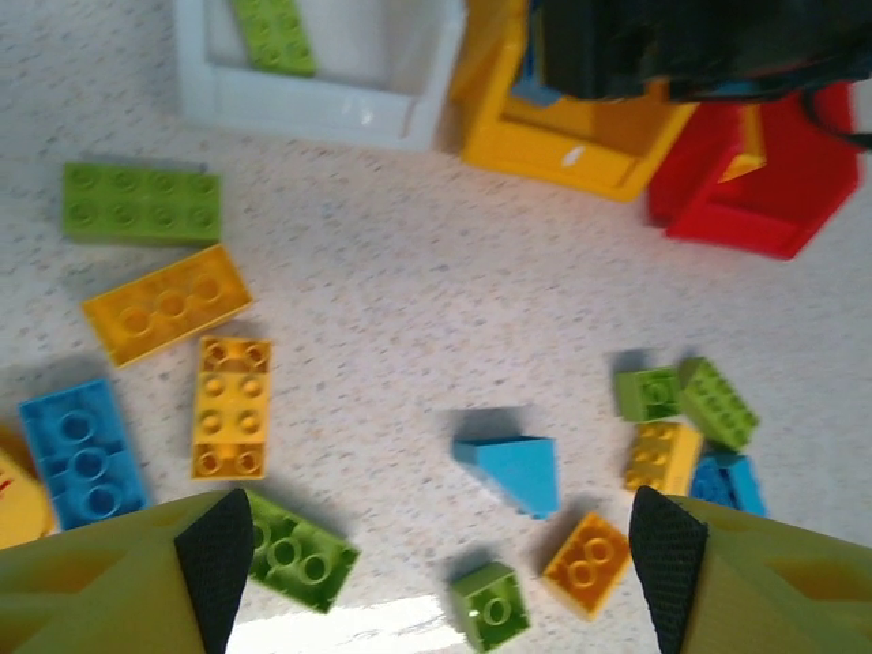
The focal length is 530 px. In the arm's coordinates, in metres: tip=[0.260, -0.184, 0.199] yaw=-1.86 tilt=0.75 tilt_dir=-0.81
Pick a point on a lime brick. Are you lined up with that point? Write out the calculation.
Lime brick: pixel (273, 30)
Going straight down, the gripper lands at: (286, 449)
Error right in the image: about -0.019 m
Error up in the image: about 0.215 m
Image right, in the arm's axes = (cos(yaw), sin(yaw)) = (cos(-1.86), sin(-1.86)) = (-0.285, -0.958)
Image up, in the arm's axes = (-sin(yaw), cos(yaw)) = (0.958, -0.285)
Move = error right * image right + error up * image up = -0.019 * (-0.285, -0.958) + 0.215 * (0.958, -0.285) = (0.211, -0.043) m
New position = tip + move = (0.260, -0.184) + (0.211, -0.043) = (0.471, -0.227) m
Length of the move = sqrt(0.211^2 + (-0.043)^2) = 0.215 m
Lined up (within 0.02 m)? 0.215 >= 0.02, so no
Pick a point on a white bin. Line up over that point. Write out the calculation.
White bin: pixel (314, 111)
Going straight down, the gripper lands at: (286, 449)
Error right in the image: about -0.001 m
Error up in the image: about 0.159 m
Image right, in the arm's axes = (cos(yaw), sin(yaw)) = (cos(-1.86), sin(-1.86)) = (-0.285, -0.958)
Image up, in the arm's axes = (-sin(yaw), cos(yaw)) = (0.958, -0.285)
Move = error right * image right + error up * image up = -0.001 * (-0.285, -0.958) + 0.159 * (0.958, -0.285) = (0.153, -0.044) m
New position = tip + move = (0.260, -0.184) + (0.153, -0.044) = (0.413, -0.228) m
Length of the move = sqrt(0.153^2 + (-0.044)^2) = 0.159 m
Already lined up (within 0.02 m)? 0.159 >= 0.02, so no
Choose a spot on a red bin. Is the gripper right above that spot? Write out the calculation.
Red bin: pixel (777, 205)
Going straight down, the gripper lands at: (286, 449)
Error right in the image: about 0.328 m
Error up in the image: about 0.166 m
Image right, in the arm's axes = (cos(yaw), sin(yaw)) = (cos(-1.86), sin(-1.86)) = (-0.285, -0.958)
Image up, in the arm's axes = (-sin(yaw), cos(yaw)) = (0.958, -0.285)
Move = error right * image right + error up * image up = 0.328 * (-0.285, -0.958) + 0.166 * (0.958, -0.285) = (0.066, -0.362) m
New position = tip + move = (0.260, -0.184) + (0.066, -0.362) = (0.326, -0.546) m
Length of the move = sqrt(0.066^2 + (-0.362)^2) = 0.368 m
Lined up (within 0.02 m)? 0.368 >= 0.02, so no
